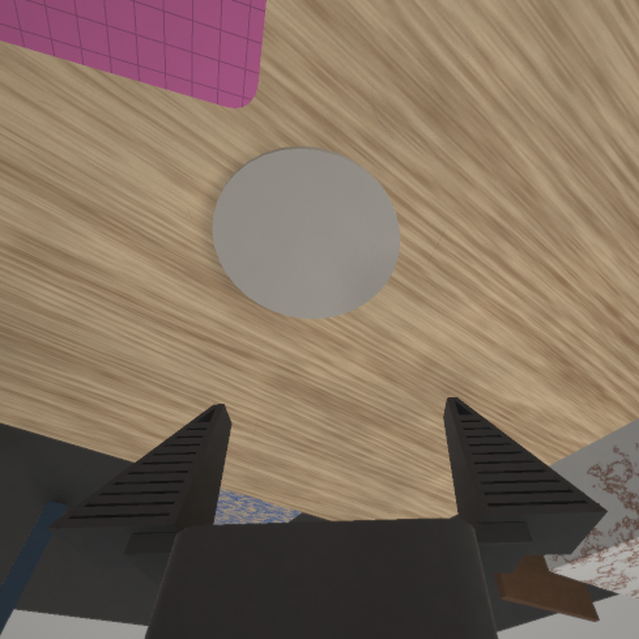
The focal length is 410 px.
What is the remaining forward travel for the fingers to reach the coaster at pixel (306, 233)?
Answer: Still 9.9 cm.
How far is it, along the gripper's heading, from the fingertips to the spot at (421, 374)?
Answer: 10.4 cm more.
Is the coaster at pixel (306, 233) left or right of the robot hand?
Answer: I'm going with left.
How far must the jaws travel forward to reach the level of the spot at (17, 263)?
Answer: Approx. 9.9 cm.
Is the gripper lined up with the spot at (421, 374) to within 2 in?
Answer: no
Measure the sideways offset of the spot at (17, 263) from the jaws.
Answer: Just about 17.3 cm left.
